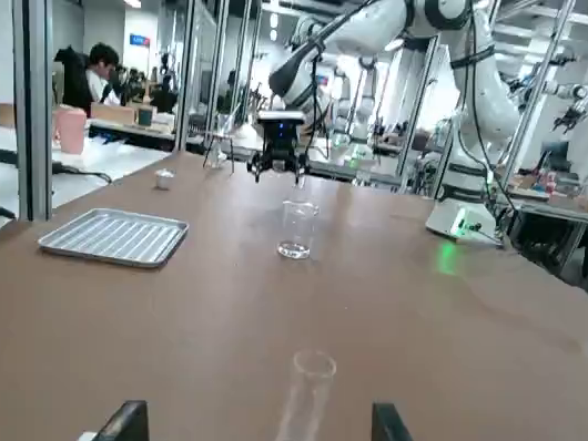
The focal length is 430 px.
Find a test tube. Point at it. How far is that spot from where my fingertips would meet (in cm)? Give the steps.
Where the fingertips would meet: pixel (262, 411), depth ≈ 15.6 cm
Test tube: pixel (313, 368), depth ≈ 17.9 cm
Ahead = object depth - fingertip depth = 17.9 - 15.6 = 2.3 cm
Right of the fingertips ≈ 2.0 cm
Down from the fingertips ≈ -1.1 cm
Distance = √(ahead² + right² + down²) = √(2.3² + 2.0² + (-1.1)²) = 3.2 cm
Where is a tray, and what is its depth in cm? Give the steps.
Pixel: (107, 235)
Edge pixels: (60, 227), (176, 247)
Span in the image = √((176 - 60)² + (247 - 227)²) = 118 px
True span ≈ 20.3 cm
Depth = focal length · true span / span in the image = 430 · 20.3 / 118 = 74.0 cm
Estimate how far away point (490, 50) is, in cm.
106.0
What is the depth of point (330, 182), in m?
1.852
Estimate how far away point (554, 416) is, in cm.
49.7
